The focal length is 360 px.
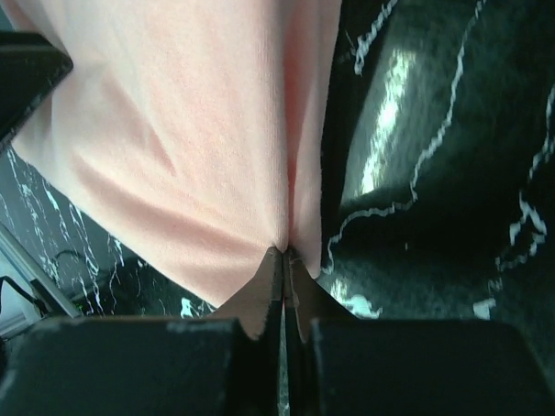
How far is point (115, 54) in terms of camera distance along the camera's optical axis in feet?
0.567

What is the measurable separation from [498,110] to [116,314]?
1.238ft

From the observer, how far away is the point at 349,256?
13.9cm

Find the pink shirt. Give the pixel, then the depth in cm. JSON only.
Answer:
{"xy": [192, 105], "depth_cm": 15.2}

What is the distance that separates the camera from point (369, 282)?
0.138m

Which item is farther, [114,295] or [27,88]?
[114,295]

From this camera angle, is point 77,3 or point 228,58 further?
point 77,3

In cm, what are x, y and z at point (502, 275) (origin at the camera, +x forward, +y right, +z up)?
(10.4, 6.7, -2.0)

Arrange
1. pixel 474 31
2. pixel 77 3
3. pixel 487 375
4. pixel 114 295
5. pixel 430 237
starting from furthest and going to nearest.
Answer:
1. pixel 114 295
2. pixel 77 3
3. pixel 430 237
4. pixel 474 31
5. pixel 487 375

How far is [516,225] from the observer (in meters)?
0.096

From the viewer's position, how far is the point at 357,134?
0.388ft

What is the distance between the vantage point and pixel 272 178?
5.23 inches

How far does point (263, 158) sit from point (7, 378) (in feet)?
0.353

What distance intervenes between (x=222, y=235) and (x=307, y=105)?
0.248 feet

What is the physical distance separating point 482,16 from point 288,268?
0.286 ft

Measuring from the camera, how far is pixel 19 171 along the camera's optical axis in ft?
1.333

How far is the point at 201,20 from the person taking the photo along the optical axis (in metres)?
0.133

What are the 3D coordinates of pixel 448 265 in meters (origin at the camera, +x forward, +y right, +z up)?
(0.114, 0.055, -0.019)
